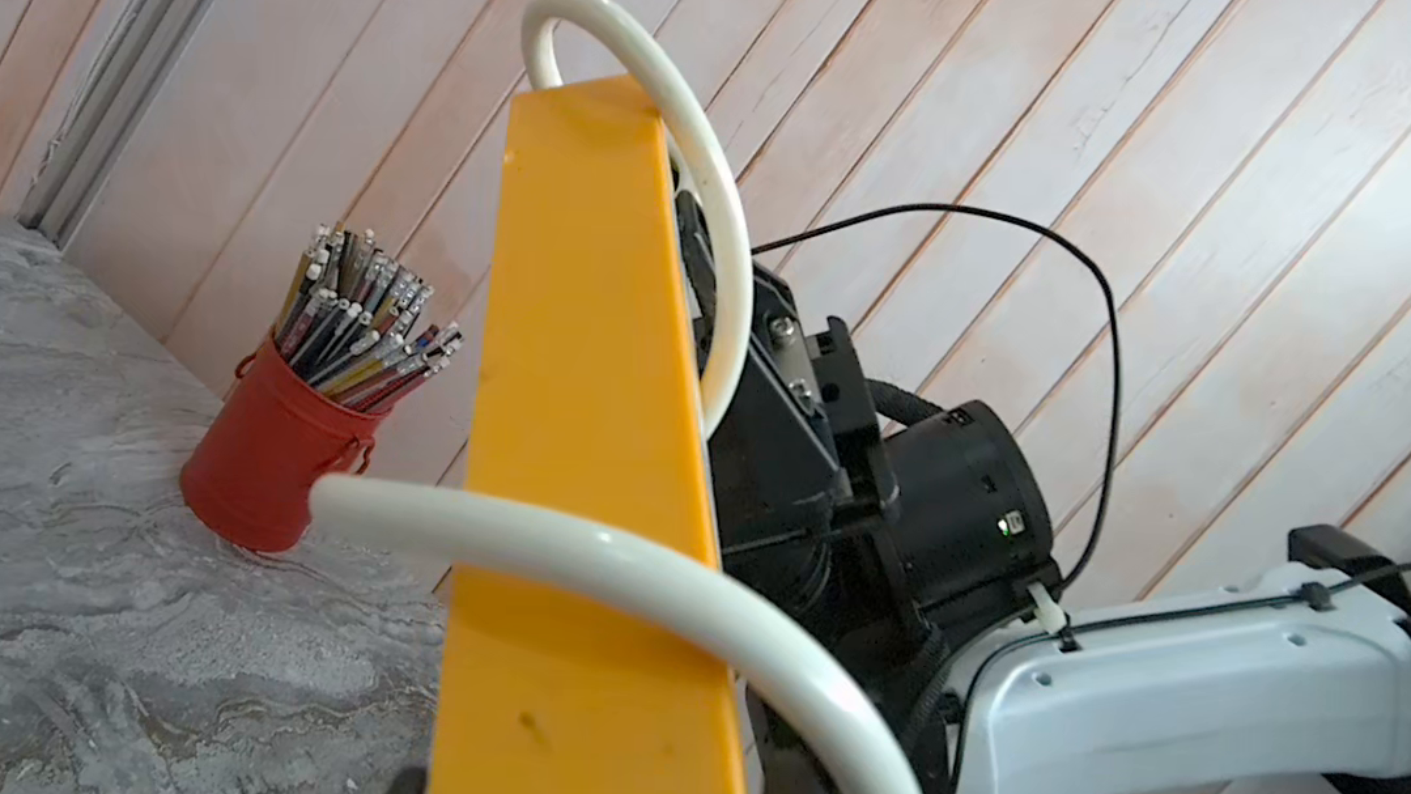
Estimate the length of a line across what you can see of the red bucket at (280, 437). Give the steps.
Real size ≈ 11.1 cm
Edge pixels: (228, 539), (316, 392)
Size in the image = √((316 − 228)² + (539 − 392)²) = 171 px
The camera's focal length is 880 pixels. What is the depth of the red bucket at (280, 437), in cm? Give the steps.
Depth = focal length × real size ÷ size in the image = 880 × 11.1 ÷ 171 = 57.1 cm
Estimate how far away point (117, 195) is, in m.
0.748
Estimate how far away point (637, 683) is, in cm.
8.4
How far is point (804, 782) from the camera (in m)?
0.083
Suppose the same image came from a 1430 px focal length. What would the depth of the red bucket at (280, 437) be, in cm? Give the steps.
Depth = focal length × real size ÷ size in the image = 1430 × 11.1 ÷ 171 = 92.8 cm
